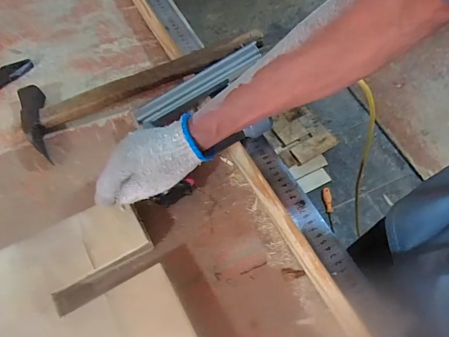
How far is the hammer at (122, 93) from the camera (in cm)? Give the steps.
Edge pixels: (41, 154), (256, 31)
Real size across the line of sight ≈ 38.1 cm
Size in pixels = √((256 - 41)² + (154 - 31)²) = 248 px
Focal length ≈ 350 px
Depth = focal length · real size / size in pixels = 350 · 38.1 / 248 = 53.8 cm
